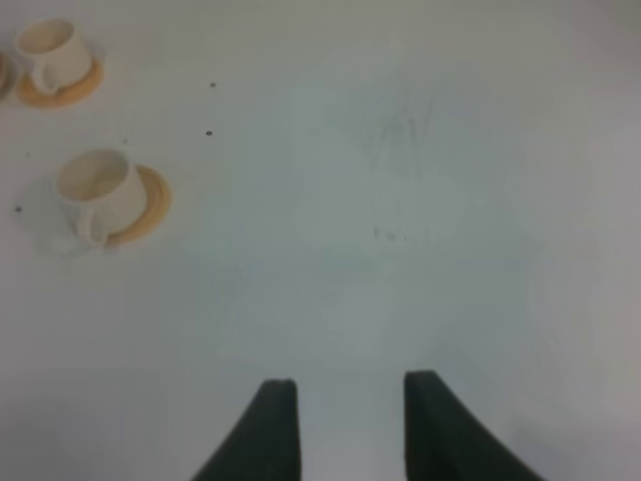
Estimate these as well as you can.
Measured from the camera, point x=494, y=463 is 84 mm away.
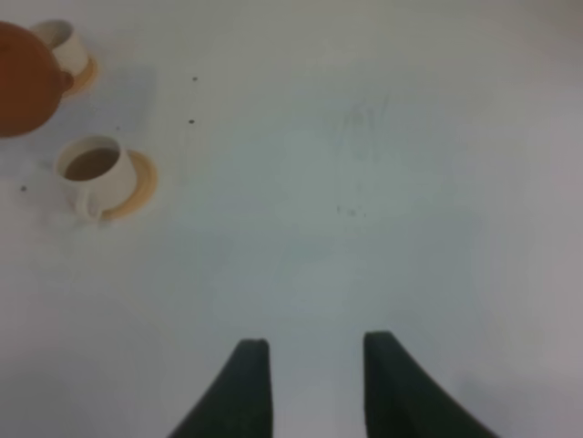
Measured from the camera, point x=106, y=209 is 418 mm away.
